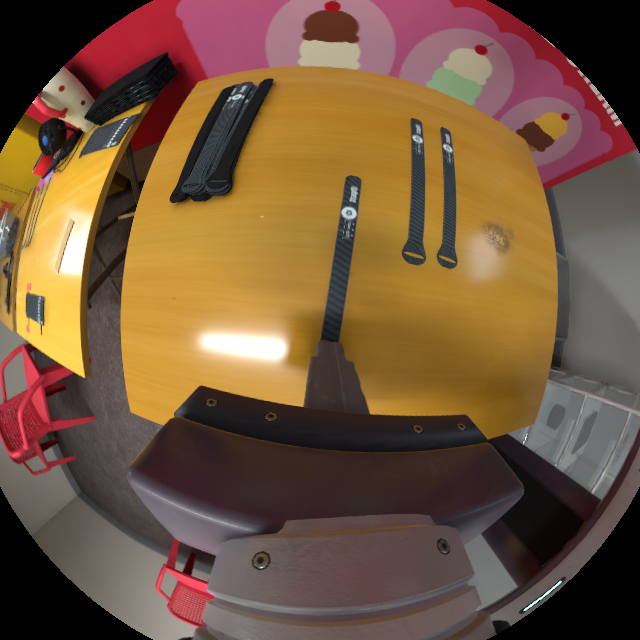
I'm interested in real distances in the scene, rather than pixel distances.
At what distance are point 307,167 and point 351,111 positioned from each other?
109 millimetres

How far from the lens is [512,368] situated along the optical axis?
0.192 m

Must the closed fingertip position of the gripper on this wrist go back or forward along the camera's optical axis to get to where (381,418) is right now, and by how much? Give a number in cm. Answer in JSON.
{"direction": "back", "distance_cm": 11.4}

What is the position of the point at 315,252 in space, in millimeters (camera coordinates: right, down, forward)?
(-4, -58, 181)

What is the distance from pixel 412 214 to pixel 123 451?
1624mm

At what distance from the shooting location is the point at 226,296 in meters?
0.182

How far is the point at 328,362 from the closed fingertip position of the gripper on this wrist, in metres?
0.047

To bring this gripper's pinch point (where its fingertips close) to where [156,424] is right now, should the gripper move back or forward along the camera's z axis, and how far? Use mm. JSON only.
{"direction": "forward", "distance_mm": 539}

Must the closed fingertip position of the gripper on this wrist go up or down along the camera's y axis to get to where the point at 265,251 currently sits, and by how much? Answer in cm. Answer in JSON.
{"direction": "up", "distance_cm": 8.9}

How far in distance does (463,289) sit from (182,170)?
0.326m

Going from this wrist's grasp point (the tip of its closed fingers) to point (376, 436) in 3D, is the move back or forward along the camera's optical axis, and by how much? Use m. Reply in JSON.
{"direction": "back", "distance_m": 0.123}

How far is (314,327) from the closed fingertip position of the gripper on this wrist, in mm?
26

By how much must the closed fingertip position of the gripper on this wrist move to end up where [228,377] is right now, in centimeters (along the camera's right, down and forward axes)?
(-9.3, 2.5, 0.3)

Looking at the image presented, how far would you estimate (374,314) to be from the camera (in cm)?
18.5

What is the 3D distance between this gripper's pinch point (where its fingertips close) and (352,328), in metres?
0.030

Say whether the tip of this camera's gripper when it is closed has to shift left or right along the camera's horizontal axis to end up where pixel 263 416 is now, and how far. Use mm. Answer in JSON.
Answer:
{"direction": "left", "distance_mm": 25}

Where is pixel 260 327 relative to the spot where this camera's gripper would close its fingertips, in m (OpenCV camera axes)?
(-0.059, -0.023, 0.001)

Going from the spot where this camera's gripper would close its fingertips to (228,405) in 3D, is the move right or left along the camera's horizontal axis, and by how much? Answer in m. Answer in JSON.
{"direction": "left", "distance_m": 0.037}

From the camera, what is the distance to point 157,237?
0.580ft

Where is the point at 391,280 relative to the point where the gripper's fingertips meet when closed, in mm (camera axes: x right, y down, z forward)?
(56, -64, 1)
